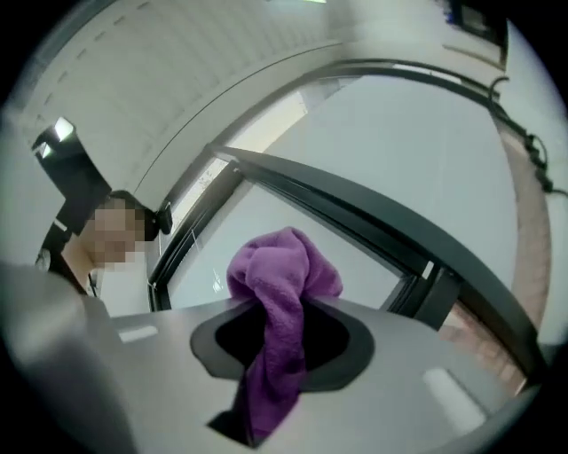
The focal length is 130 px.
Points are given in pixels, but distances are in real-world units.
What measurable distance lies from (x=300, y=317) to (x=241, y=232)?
18.29 inches

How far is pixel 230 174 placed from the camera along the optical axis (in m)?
0.575

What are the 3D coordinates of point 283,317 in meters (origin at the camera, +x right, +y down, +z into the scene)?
(-0.001, 0.065, 0.084)

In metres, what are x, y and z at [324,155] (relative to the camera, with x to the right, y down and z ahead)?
(0.140, -0.248, 0.435)

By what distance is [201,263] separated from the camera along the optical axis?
532mm

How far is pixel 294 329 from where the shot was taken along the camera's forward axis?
83mm

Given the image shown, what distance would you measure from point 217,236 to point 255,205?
218 mm

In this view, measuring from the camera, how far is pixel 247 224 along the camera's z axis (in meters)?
0.519

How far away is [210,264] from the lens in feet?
1.671

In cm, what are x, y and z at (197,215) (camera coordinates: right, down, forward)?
(-40.5, -4.4, 55.6)

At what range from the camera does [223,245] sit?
0.525m

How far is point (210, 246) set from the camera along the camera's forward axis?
547mm

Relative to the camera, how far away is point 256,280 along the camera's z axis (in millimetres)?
88

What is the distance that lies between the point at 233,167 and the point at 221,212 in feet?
0.731

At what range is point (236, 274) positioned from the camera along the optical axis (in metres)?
0.100

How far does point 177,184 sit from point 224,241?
0.967m
